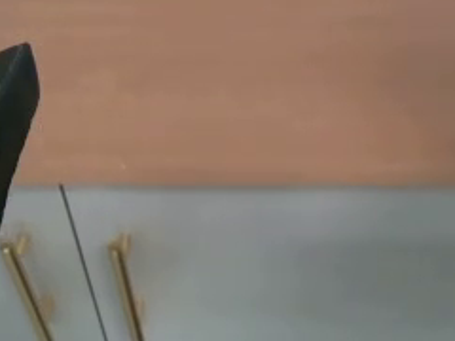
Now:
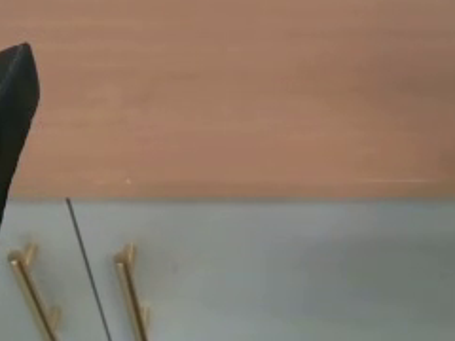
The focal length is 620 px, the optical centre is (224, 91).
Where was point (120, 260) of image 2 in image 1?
[114, 249]
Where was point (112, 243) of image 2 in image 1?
[107, 232]
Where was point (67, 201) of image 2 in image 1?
[60, 188]
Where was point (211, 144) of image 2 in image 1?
[208, 131]
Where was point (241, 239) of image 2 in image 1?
[239, 229]
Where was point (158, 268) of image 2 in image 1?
[153, 258]
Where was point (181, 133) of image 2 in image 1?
[177, 119]
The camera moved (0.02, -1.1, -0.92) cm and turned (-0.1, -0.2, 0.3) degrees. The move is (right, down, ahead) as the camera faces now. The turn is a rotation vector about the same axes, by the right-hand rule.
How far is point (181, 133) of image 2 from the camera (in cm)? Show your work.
Match in image 1: (177, 119)
Lens distortion: small
With the camera's turn undone = (177, 119) rotated by (0.1, 0.2, -0.3) degrees = (179, 118)
Disparity in y = 118 − 133 = -15 px
Pixels from centre = 118 − 91 = 27 px
Depth = (focal length × move down − pixels from centre × move ahead) ÷ disparity = (620 × (-1.1) − 27 × (-0.92)) ÷ (-15) = (-682 − (-24.84)) ÷ (-15) = -657.16 ÷ (-15) = 43.8 cm
